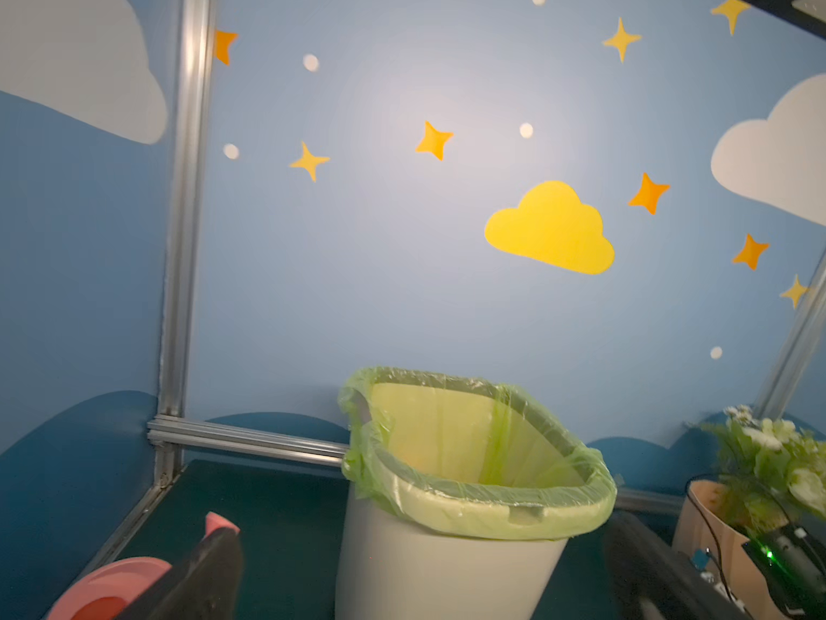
### Estimate how much forward motion is left before the fingertips draw even with the bin near (x=444, y=566). Give it in centimetres. Answer in JSON.
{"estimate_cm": 13.7}

### In the wrist camera, up or down from the end effector centerline, how far is the bin near (x=444, y=566) (centimetres)? Answer in JSON. Count down as positive.
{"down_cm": 22.8}

### Give me the side offset to the bin near (x=444, y=566), measured from the fingertips. Give it in centimetres. Answer in JSON. Positive means left.
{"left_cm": -2.8}

